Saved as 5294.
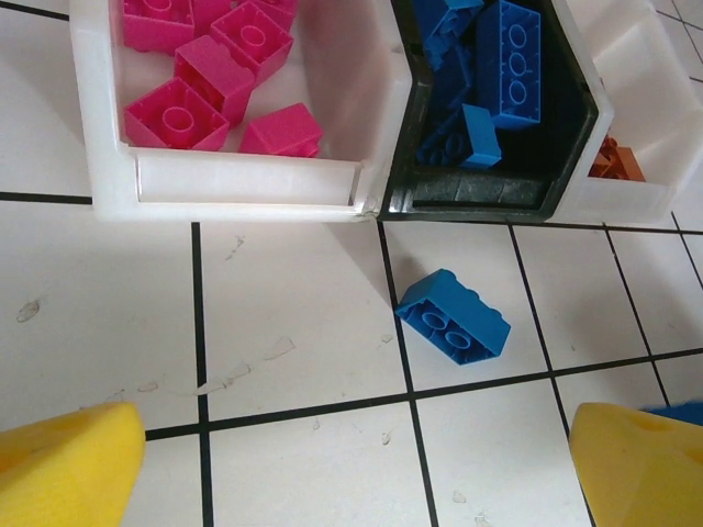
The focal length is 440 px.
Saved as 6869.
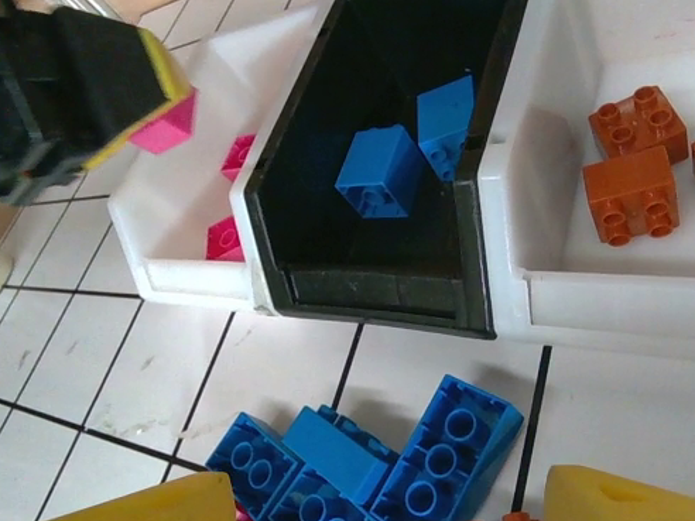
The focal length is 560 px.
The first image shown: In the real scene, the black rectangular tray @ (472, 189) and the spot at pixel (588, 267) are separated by 13.8 cm, point to point.
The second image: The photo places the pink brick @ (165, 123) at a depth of 28.9 cm.
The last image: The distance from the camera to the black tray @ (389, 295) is 24.7 cm.
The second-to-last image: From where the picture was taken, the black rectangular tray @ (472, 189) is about 22.9 cm away.
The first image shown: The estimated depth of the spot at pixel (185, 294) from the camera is 19.1 cm.
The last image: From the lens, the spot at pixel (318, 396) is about 28.6 cm away.
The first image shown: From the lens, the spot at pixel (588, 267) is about 30.8 cm away.
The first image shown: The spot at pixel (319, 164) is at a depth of 18.7 cm.
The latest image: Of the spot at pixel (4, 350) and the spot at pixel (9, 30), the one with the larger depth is the spot at pixel (4, 350).
